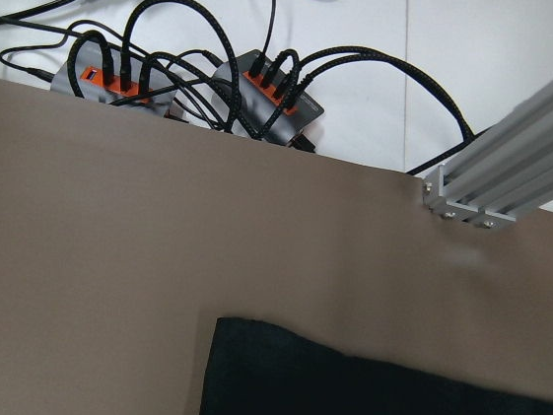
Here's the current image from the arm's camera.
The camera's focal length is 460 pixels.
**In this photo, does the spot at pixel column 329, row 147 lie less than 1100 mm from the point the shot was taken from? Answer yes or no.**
Yes.

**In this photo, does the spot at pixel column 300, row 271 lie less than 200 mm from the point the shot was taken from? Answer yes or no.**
No.

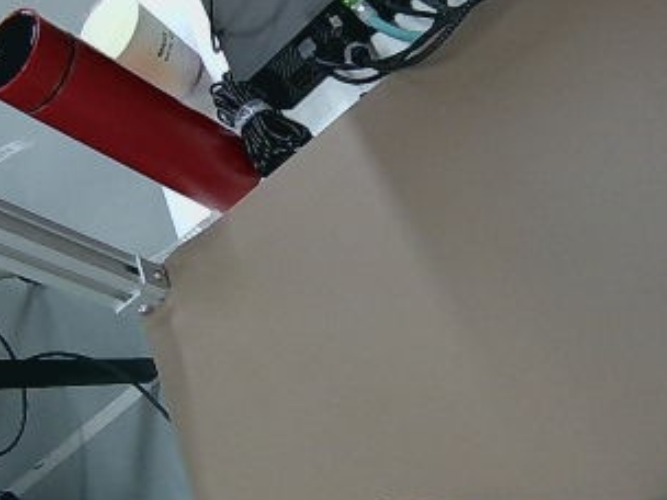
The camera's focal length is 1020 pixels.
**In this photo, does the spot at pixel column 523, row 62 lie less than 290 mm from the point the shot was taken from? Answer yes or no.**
No.

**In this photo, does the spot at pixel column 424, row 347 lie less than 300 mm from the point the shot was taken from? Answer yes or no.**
No.

